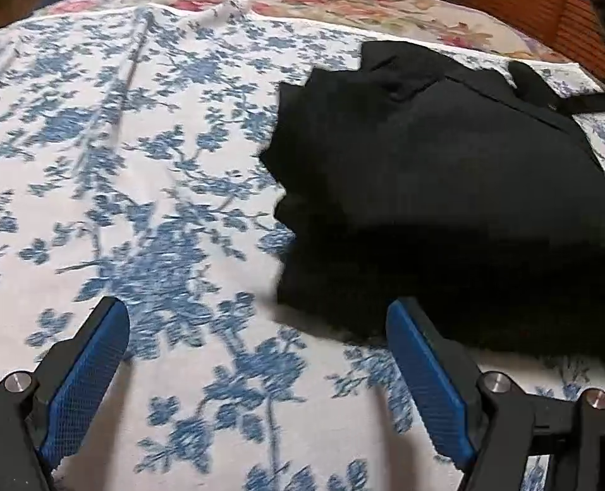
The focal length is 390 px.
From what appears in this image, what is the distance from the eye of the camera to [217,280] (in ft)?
0.496

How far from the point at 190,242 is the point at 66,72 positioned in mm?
300

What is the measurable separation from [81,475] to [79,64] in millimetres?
400

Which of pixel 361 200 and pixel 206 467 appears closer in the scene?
pixel 206 467

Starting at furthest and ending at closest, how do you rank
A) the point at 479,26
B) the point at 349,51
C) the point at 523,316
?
1. the point at 479,26
2. the point at 349,51
3. the point at 523,316

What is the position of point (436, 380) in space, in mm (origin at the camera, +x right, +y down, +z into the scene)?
(31, 31, 83)

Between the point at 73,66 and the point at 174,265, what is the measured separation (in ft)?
1.062

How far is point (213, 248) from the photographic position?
16.8 centimetres

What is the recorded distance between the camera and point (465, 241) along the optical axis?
4.82 inches

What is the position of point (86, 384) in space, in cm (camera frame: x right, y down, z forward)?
(-4.9, 3.4, 7.8)

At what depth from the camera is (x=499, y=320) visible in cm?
15.0

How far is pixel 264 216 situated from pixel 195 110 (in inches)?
5.55

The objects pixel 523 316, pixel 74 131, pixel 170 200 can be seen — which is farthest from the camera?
pixel 74 131

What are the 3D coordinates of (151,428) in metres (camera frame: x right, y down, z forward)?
(-0.043, 0.056, 0.101)

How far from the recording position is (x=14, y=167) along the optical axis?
198 mm

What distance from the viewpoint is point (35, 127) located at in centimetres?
24.1

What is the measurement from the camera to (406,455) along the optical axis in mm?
111

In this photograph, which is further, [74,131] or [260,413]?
[74,131]

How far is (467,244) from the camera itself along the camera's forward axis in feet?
0.403

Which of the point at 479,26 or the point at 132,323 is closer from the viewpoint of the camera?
the point at 132,323

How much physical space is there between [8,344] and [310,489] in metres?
0.115

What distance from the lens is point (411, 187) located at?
4.97 inches

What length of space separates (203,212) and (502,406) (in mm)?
170
